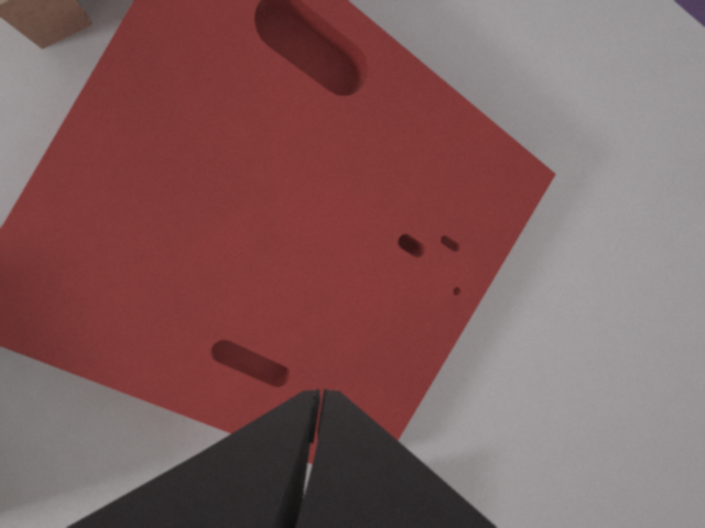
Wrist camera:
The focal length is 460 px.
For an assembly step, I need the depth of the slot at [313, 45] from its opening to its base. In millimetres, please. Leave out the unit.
20

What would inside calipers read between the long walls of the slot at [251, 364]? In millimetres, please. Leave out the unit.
11

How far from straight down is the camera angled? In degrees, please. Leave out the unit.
21

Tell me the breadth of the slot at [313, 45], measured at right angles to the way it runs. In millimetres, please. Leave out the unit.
23

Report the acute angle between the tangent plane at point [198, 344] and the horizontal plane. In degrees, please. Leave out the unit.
0

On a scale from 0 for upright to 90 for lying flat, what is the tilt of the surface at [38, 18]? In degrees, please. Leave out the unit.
0

